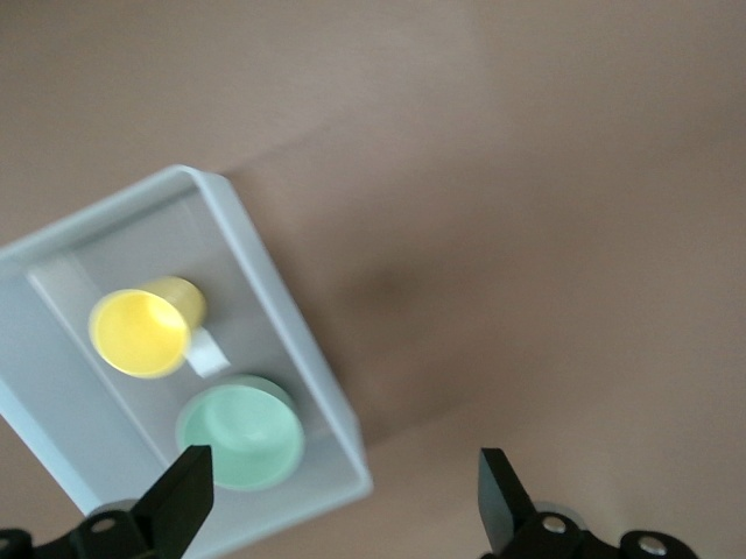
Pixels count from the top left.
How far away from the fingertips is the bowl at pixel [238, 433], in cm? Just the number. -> 38.2
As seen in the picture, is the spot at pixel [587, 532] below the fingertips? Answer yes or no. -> Yes
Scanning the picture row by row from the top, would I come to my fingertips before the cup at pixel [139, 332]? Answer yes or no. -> No
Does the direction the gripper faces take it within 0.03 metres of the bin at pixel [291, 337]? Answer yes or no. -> No
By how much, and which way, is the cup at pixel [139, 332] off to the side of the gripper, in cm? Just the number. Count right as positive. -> -20.9
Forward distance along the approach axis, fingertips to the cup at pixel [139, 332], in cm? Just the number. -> 25.0
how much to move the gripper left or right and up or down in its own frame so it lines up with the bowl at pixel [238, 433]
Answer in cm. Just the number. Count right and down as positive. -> -14.5, 13.4
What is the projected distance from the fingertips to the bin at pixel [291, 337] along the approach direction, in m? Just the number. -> 0.221
